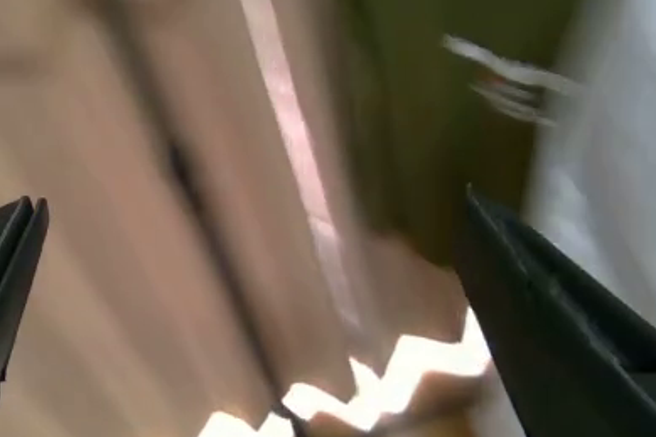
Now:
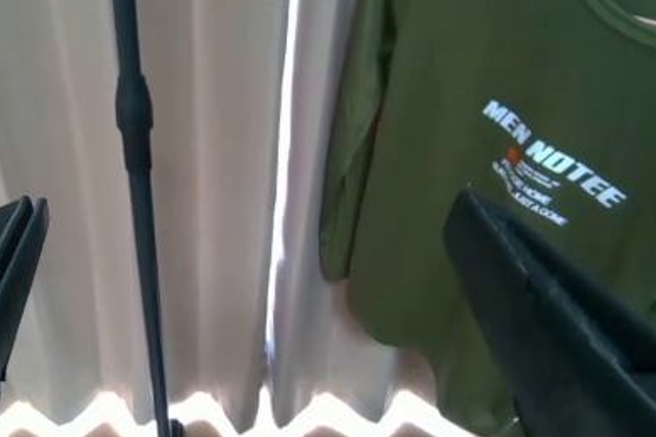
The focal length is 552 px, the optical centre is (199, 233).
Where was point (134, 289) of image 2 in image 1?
[212, 320]
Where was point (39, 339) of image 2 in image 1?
[147, 395]
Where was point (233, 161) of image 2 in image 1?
[258, 182]
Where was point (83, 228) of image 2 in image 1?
[152, 285]
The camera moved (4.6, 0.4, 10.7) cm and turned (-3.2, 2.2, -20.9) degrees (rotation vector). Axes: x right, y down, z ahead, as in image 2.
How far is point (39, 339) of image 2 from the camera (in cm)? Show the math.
Match in image 1: (147, 395)
Lens distortion: small
Corrected for the turn = (147, 395) rotated by (3.2, -2.2, 20.9) degrees = (78, 331)
Parallax in x = 78 - 39 = 39 px
Pixels from centre = 78 - 199 = -121 px
Depth = (focal length * move right - pixels from centre * move ahead) / parallax = (552 * 4.6 - (-121) * 10.7) / 39 = (2539.2 - (-1294.7)) / 39 = 3833.9 / 39 = 98.3 cm
